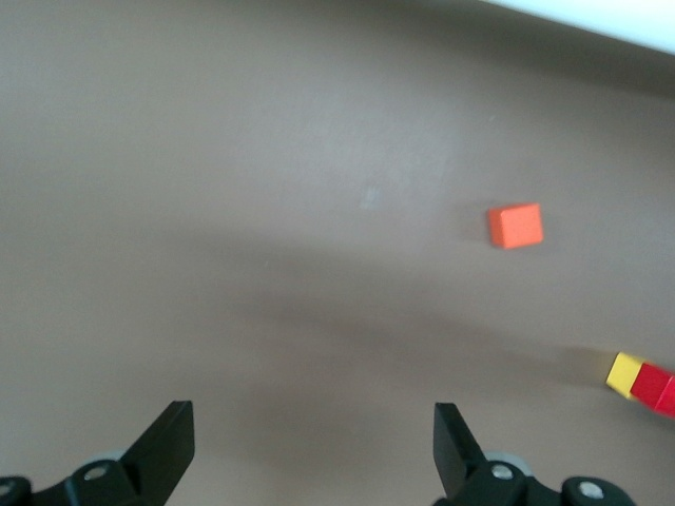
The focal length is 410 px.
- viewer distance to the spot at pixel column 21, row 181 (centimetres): 57.0
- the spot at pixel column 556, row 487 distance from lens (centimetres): 63.0
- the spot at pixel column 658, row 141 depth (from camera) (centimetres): 55.2
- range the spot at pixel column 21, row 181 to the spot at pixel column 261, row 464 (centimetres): 54.1
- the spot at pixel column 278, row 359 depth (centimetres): 60.7
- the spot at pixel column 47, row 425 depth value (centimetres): 62.8
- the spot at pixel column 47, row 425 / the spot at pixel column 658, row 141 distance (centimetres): 98.3
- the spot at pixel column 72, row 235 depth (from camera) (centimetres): 58.1
